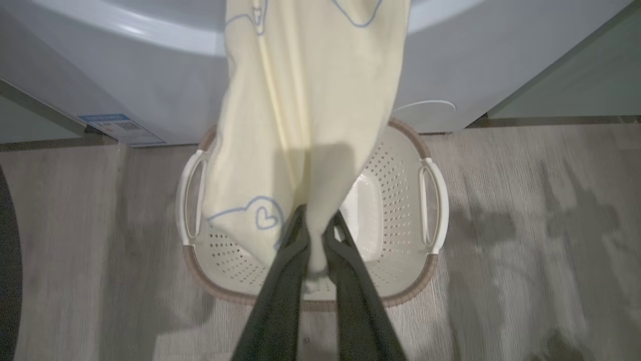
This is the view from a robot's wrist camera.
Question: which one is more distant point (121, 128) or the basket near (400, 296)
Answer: Point (121, 128)

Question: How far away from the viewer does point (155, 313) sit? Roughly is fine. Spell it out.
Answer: Forty centimetres

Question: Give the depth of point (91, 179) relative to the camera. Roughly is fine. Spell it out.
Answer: Forty-six centimetres

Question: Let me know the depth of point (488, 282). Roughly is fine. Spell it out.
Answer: Forty-one centimetres

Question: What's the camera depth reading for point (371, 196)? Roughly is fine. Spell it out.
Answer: Forty-three centimetres

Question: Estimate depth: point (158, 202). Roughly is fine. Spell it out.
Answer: Forty-five centimetres

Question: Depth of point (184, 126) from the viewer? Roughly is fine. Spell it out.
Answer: Thirty-seven centimetres

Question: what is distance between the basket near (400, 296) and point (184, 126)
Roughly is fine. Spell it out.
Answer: Thirty-seven centimetres

